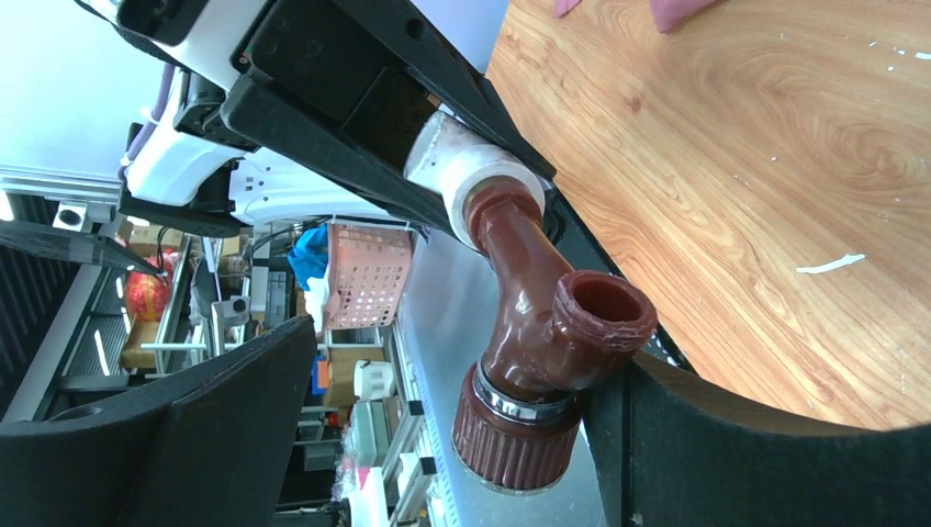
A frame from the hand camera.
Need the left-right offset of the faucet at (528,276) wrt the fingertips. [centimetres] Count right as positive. +2.3
